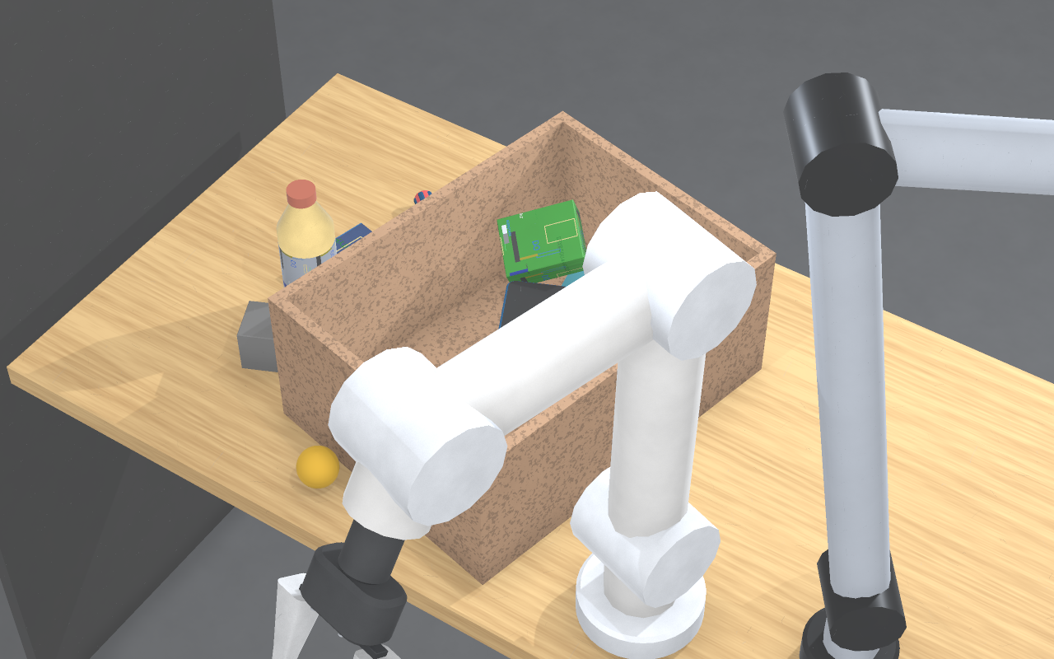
The spot at pixel (930, 493) is how far from the camera in feet? Answer in a sentence.
=> It's roughly 6.3 ft from the lens.
I want the one farther from the camera, the spot at pixel (895, 193) or the box @ (543, 243). Answer in a sentence.
=> The more distant is the spot at pixel (895, 193).
I want to know how far the spot at pixel (554, 472) is from the camera. (Unit: feet) Tell me briefly.
=> Looks like 6.0 ft.
What distance is there between the spot at pixel (847, 641) and the spot at pixel (487, 429) in feet? Tell me briefly.
=> About 1.5 ft.
Does the ball @ (317, 466) appear deeper in the image than the spot at pixel (907, 261)? (yes/no)
=> No.
Say which is more distant from the camera: the spot at pixel (276, 371) or the spot at pixel (847, 641). Tell me briefly.
=> Looks like the spot at pixel (276, 371).
